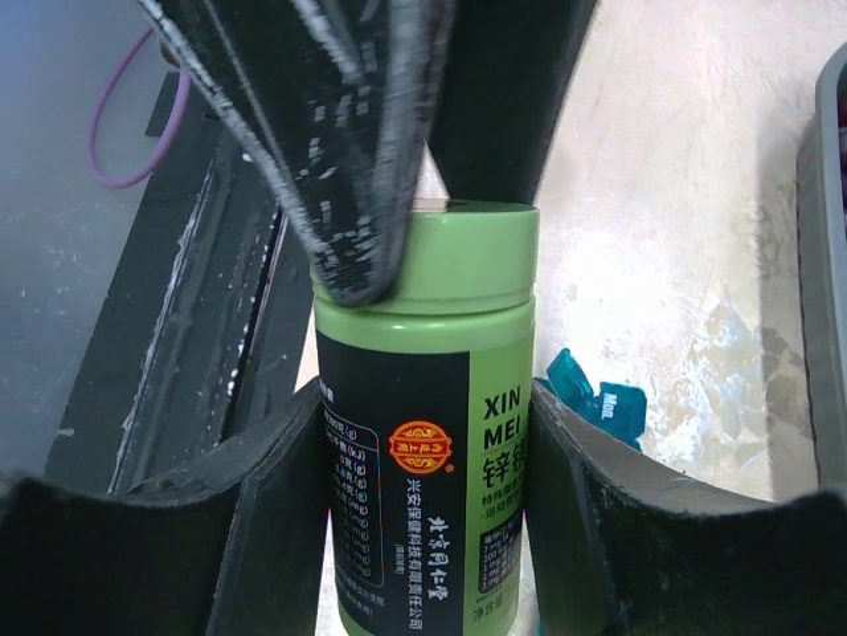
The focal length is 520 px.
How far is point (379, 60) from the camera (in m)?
0.07
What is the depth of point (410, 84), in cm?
7.6
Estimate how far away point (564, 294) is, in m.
0.34
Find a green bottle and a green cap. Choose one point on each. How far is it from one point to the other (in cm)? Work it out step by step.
Green bottle: at (428, 370), depth ≈ 9.9 cm
Green cap: at (469, 259), depth ≈ 9.4 cm
Offset in the image plane ≈ 2.2 cm
Depth offset = 9.9 − 9.4 = 0.5 cm
Total distance = √(offset in the image plane² + depth offset²) = √(2.2² + 0.5²) = 2.3 cm
